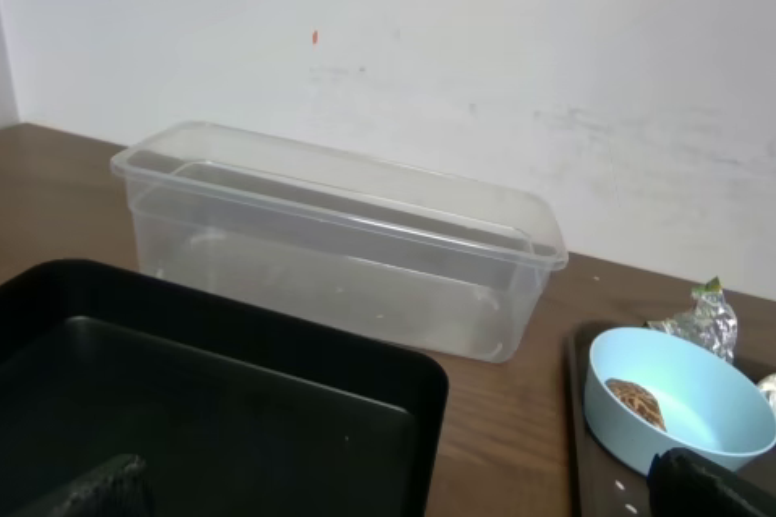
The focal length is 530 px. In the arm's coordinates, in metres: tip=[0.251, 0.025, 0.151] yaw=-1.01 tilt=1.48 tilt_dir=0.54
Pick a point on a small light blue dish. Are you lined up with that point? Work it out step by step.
Small light blue dish: at (718, 415)
Where the gripper would land if lowered vertically: below the picture
Gap right in the picture ≈ 0.251 m
Gap up in the picture ≈ 0.201 m
Picture right, in the arm's axes = (cos(yaw), sin(yaw)) = (cos(-1.01), sin(-1.01)) = (0.532, -0.847)
Picture up, in the arm's axes = (-sin(yaw), cos(yaw)) = (0.847, 0.532)
Move = gap right × picture right + gap up × picture up = 0.251 × (0.532, -0.847) + 0.201 × (0.847, 0.532) = (0.304, -0.106) m
Target = tip + move = (0.251, 0.025) + (0.304, -0.106) = (0.555, -0.081) m
Distance to move = √(0.304² + (-0.106)²) = 0.322 m
Lined up (within 0.02 m)? 0.322 ≥ 0.02, so no
